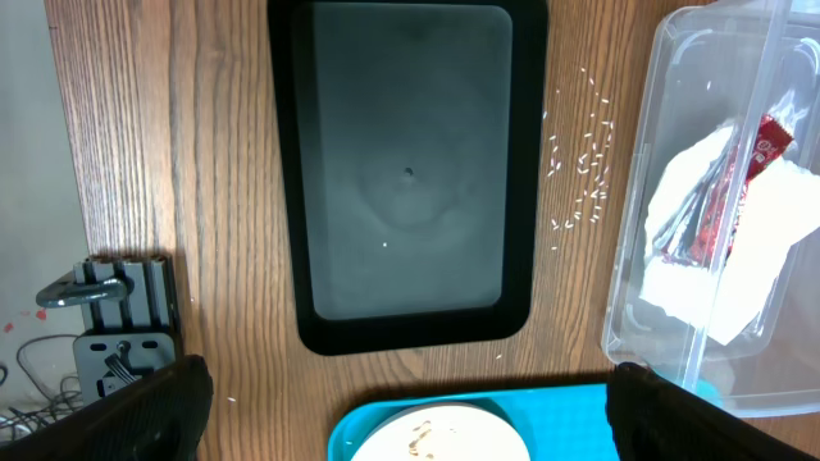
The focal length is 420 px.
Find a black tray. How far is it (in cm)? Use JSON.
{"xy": [408, 77], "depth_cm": 31.6}
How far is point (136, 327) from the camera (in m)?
0.310
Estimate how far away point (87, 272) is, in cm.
29.6
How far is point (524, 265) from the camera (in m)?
0.373
